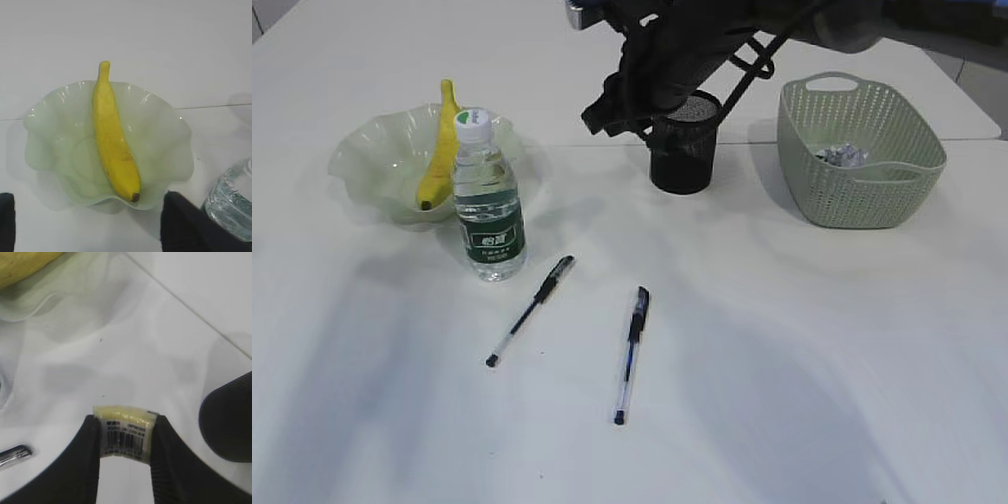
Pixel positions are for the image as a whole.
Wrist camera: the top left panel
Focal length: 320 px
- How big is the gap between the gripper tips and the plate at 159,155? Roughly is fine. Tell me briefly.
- Measured at the fingertips, my distance to the plate at 159,155 is 0.33 m.
